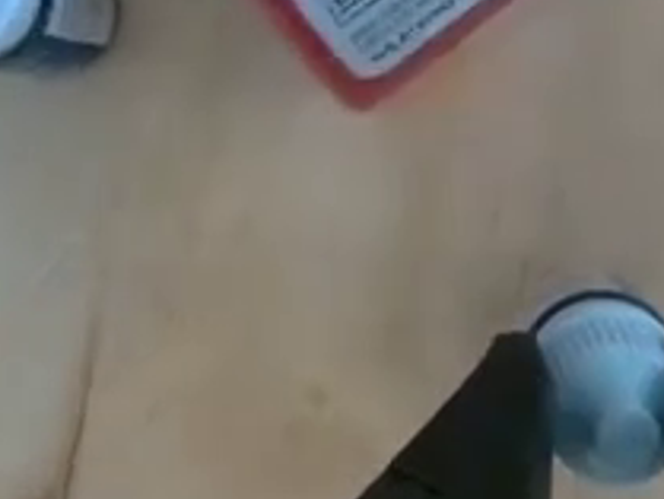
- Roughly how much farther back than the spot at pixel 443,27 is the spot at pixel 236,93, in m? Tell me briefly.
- I'd say 0.031 m.
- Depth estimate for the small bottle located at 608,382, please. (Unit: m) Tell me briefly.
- 0.097 m.
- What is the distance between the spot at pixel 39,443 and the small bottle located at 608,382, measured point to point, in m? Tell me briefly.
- Approximately 0.090 m.
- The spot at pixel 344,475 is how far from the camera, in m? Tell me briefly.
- Its depth is about 0.150 m.
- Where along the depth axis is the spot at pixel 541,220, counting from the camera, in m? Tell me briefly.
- 0.142 m or so.
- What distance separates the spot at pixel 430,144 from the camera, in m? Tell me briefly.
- Roughly 0.143 m.
